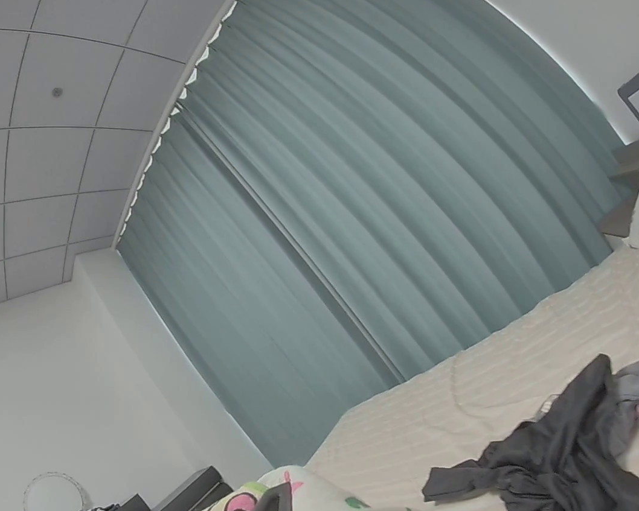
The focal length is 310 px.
For this photo, is the surface at (407, 208) or the surface at (409, 386) closer to the camera? -> surface at (409, 386)
What's the as-the-crow-flies distance from the surface at (407, 208) to the surface at (48, 164) in meters? No need to be exact. -> 2.3
How far from the surface at (368, 85) is the surface at (132, 435) in meters? No need to be exact. -> 3.1
Would you say the surface at (132, 435) is behind the surface at (331, 199), depth-wise, from the camera's view? Write 1 for yes and 0 for no. -> 1
distance camera the surface at (475, 216)
(Unit: meters) No need to be exact. -> 1.5
I want to know how far the surface at (368, 85) is from the camera. (Unit: meters) No need to be exact. -> 1.6
Camera distance of the surface at (48, 164) in meters? No need to be exact. -> 1.7
